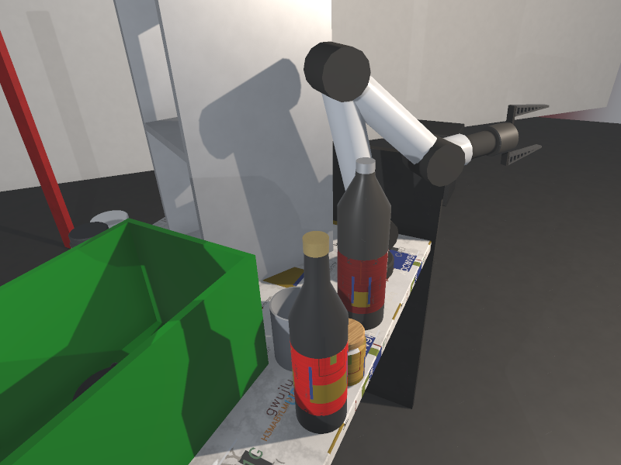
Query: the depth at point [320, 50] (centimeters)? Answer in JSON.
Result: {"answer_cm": 66.3}
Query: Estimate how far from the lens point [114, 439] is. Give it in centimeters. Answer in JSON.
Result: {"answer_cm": 42.3}
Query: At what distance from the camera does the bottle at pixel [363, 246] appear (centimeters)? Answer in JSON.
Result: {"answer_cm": 66.3}
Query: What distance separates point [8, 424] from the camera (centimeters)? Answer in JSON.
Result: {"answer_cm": 57.8}
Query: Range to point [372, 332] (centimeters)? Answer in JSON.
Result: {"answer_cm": 75.1}
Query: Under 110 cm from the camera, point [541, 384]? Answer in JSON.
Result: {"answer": false}
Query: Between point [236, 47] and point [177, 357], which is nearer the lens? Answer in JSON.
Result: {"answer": "point [177, 357]"}
